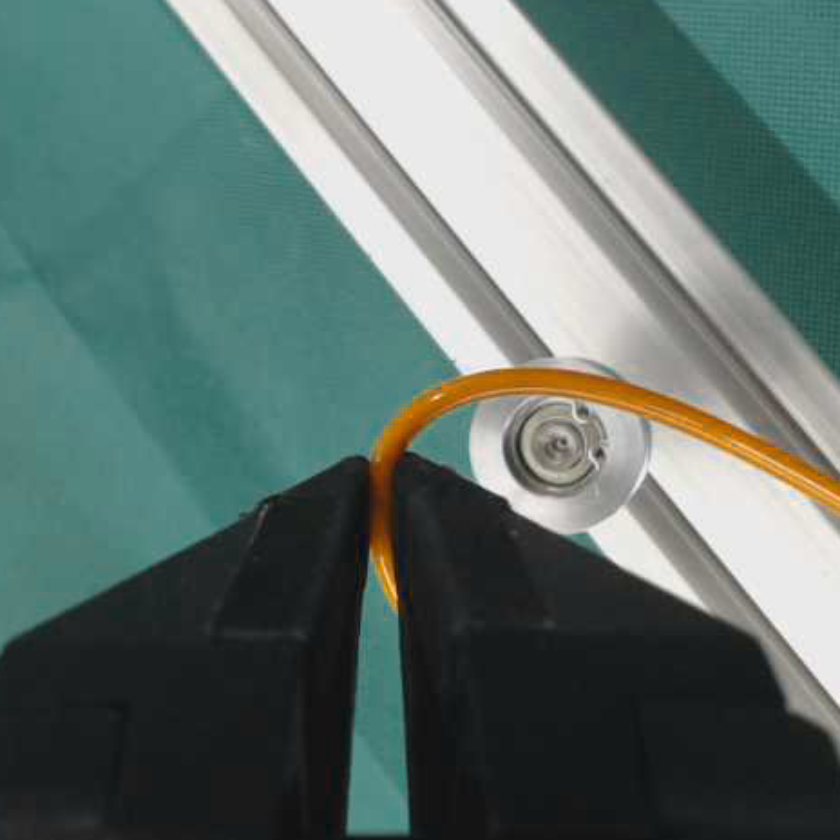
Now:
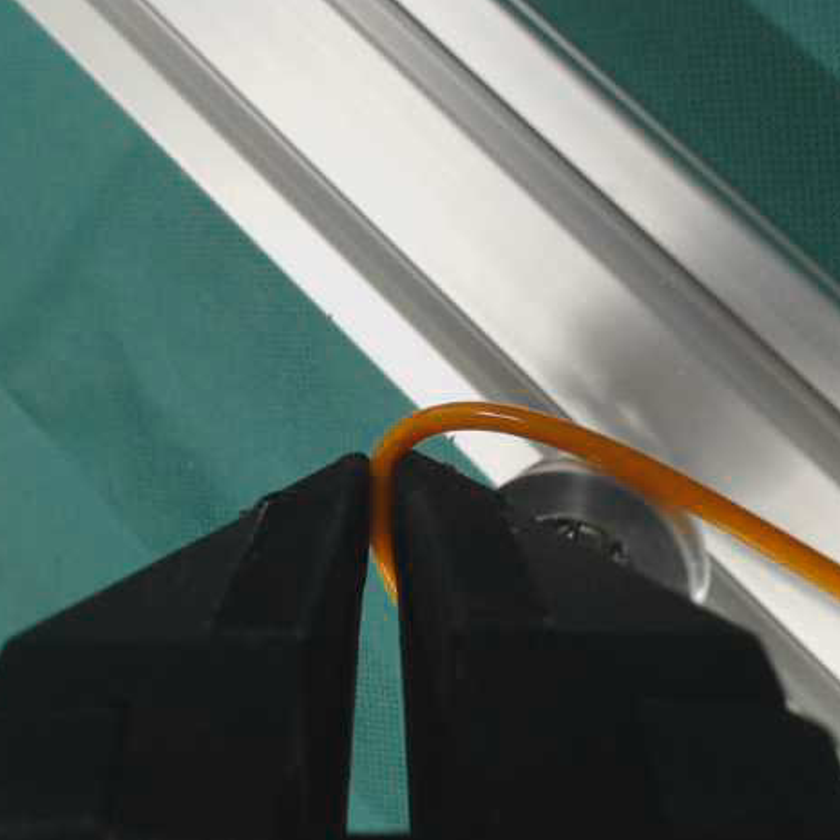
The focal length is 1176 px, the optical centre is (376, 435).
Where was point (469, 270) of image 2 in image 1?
[492, 234]
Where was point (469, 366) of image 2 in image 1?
[481, 309]
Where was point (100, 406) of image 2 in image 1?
[140, 325]
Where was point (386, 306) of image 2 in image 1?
[421, 255]
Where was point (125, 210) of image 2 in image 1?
[193, 163]
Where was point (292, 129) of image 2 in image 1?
[363, 109]
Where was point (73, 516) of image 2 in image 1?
[97, 419]
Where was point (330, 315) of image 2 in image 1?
[373, 258]
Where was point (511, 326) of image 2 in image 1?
[519, 280]
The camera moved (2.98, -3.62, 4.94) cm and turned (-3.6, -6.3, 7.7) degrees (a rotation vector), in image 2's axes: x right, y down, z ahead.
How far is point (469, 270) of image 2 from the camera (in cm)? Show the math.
Same point in image 1: (492, 234)
Lens distortion: small
Without the rotation = (492, 234) rotated by (3.6, 6.3, -7.7) degrees = (593, 130)
Parallax in y = 130 - 270 = -140 px
Pixels from centre = 130 - 435 = -305 px
Depth = (focal length × move down - pixels from centre × move ahead) / parallax = (1176 × (-3.62) - (-305) × 4.94) / (-140) = (-4257.12 - (-1506.7)) / (-140) = -2750.42 / (-140) = 19.6 cm
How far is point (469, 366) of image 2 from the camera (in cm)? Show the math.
Same point in image 1: (481, 309)
Lens distortion: small
Without the rotation = (481, 309) rotated by (3.6, 6.3, -7.7) degrees = (591, 209)
Parallax in y = 209 - 366 = -157 px
Pixels from centre = 209 - 435 = -226 px
Depth = (focal length × move down - pixels from centre × move ahead) / parallax = (1176 × (-3.62) - (-226) × 4.94) / (-157) = (-4257.12 - (-1116.44)) / (-157) = -3140.68 / (-157) = 20.0 cm
